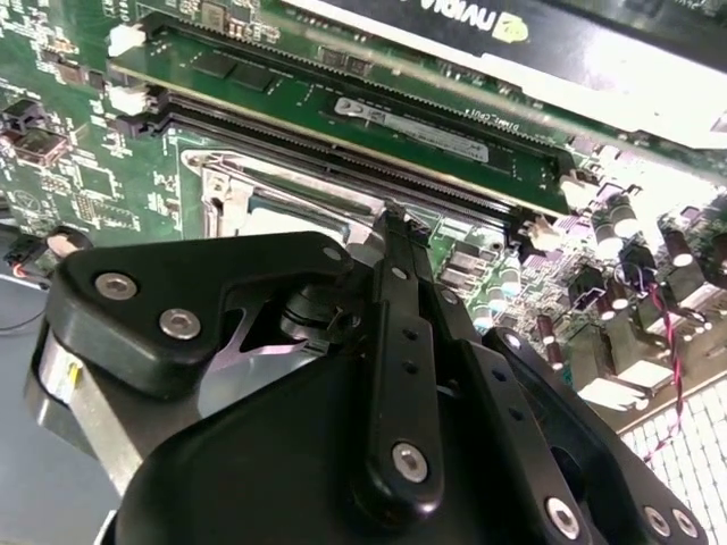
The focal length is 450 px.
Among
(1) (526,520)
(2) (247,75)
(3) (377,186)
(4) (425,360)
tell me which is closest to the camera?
(1) (526,520)

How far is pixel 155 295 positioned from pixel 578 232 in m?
0.152

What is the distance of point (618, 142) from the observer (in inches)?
2.76

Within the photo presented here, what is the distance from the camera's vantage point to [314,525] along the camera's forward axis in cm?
5.6

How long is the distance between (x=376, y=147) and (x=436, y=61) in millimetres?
56

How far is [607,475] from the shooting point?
0.085 metres

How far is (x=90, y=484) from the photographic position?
20.2cm

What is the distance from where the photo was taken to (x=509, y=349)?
11.3 cm

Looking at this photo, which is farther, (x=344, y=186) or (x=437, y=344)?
(x=344, y=186)

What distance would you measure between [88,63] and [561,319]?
0.704ft

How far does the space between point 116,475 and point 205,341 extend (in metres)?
0.023

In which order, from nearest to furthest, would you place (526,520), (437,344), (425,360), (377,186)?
(526,520) → (425,360) → (437,344) → (377,186)

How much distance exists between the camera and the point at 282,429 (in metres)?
0.067

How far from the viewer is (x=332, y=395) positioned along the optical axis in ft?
0.253

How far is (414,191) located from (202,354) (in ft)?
0.369

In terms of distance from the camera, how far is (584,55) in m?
0.064

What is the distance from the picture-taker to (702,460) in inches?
6.15

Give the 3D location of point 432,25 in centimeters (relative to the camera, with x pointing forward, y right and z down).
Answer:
(6.5, 1.0, -3.5)

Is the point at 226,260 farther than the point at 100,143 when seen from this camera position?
No

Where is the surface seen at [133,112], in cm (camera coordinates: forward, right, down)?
(14.6, -7.4, -5.1)

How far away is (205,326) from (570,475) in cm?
7.9

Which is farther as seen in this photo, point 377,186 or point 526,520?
point 377,186

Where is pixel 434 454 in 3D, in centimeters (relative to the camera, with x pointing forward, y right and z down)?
(6.5, 1.1, 2.7)
